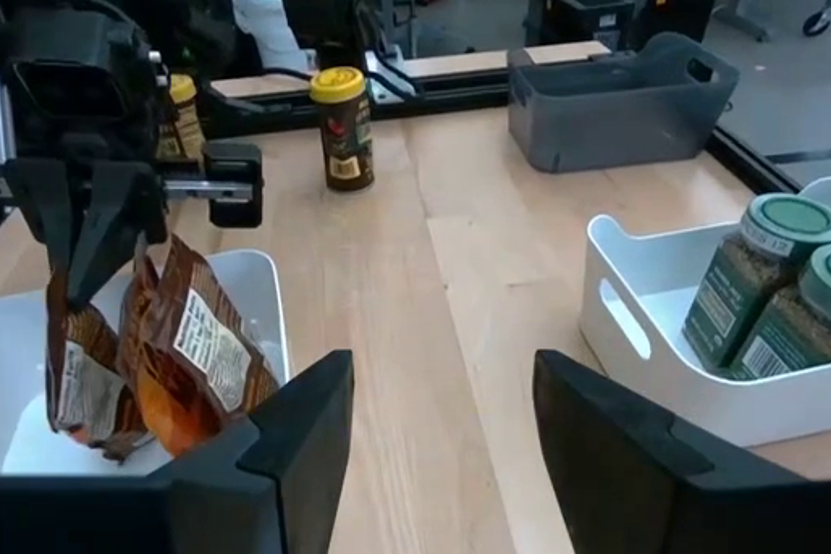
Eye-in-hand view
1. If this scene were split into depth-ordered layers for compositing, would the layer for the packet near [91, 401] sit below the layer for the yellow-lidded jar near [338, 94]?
no
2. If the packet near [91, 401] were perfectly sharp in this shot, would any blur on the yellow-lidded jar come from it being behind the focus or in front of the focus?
behind the focus
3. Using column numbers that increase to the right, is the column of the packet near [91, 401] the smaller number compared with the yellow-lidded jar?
yes
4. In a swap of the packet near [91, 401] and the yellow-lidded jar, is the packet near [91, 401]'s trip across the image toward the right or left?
right
